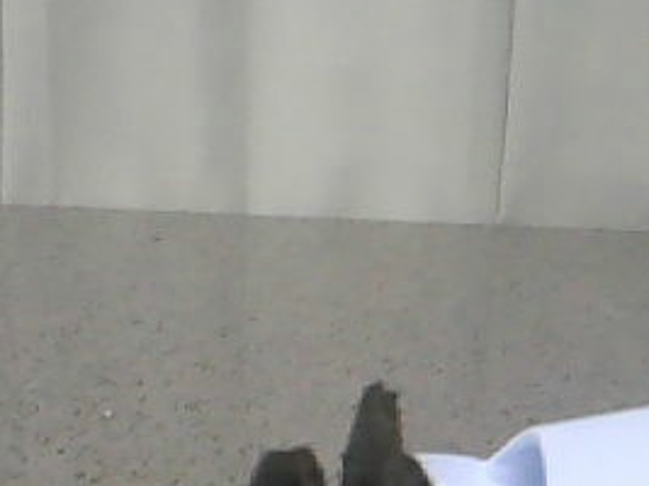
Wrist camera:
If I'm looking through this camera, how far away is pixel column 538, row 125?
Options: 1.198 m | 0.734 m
0.734 m
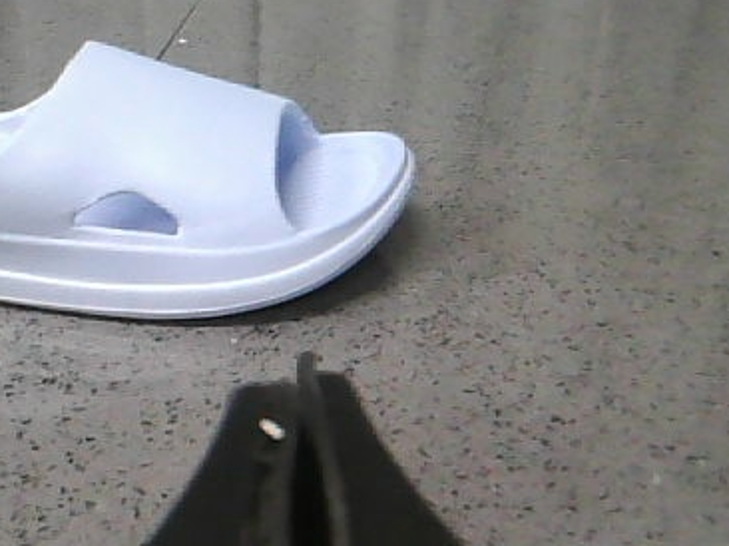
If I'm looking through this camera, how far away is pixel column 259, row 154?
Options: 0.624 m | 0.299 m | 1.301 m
0.299 m
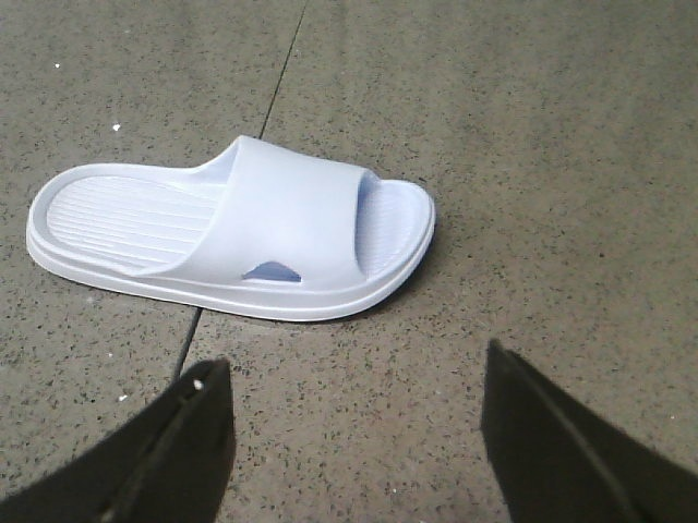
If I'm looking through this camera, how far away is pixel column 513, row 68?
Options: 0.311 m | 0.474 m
0.474 m
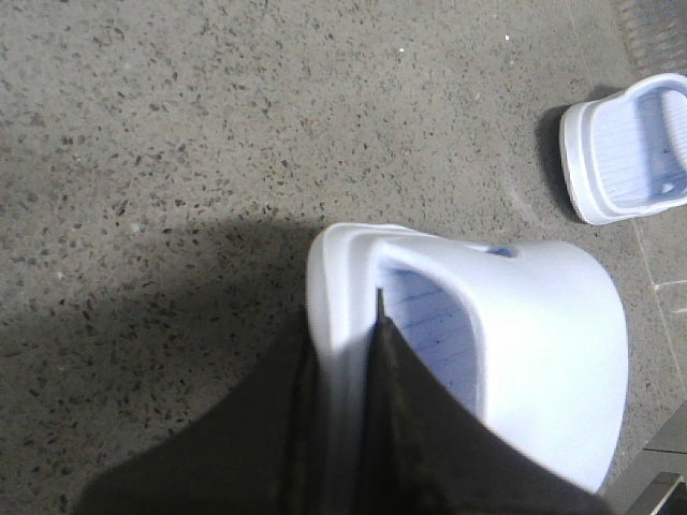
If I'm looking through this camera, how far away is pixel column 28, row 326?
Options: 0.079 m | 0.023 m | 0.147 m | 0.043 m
0.147 m
